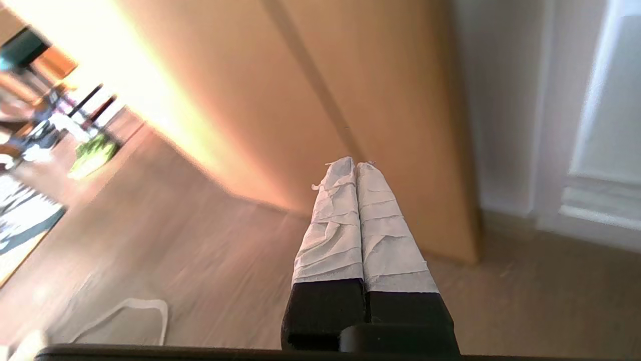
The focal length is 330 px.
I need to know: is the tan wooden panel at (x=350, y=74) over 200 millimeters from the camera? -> yep
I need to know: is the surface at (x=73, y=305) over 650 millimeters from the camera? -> yep
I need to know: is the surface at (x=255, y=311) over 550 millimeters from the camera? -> yep
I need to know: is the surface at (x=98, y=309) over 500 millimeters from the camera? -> yep
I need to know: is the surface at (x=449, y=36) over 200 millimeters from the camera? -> yep
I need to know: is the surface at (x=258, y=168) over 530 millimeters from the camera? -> yep
